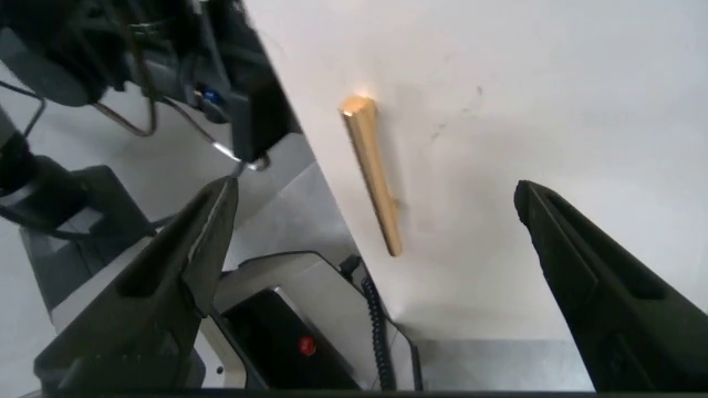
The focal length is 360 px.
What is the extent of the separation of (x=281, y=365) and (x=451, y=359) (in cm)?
33.7

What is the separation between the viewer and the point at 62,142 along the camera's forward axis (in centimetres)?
63.3

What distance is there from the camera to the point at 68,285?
444mm

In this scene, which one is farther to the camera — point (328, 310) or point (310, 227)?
point (310, 227)

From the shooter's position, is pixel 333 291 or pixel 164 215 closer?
pixel 333 291

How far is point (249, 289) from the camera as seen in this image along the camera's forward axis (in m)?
0.633

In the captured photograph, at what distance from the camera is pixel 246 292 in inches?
24.84

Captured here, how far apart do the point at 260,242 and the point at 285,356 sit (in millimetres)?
416

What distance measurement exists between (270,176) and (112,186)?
480mm

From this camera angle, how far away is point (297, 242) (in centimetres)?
94.2

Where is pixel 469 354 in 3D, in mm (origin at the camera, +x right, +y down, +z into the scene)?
(230, 307, 707)

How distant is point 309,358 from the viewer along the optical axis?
1.980 ft

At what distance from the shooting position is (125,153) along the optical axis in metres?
0.712

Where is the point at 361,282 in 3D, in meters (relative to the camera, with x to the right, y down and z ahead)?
(0.015, 0.149, 0.642)

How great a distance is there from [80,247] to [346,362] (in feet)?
1.401

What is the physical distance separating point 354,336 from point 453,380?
242 millimetres

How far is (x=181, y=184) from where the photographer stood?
831 millimetres

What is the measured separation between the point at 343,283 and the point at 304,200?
412mm

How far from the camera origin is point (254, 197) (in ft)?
3.295

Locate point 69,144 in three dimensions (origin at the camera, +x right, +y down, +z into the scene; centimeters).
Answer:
(-50.8, -9.7, 64.2)
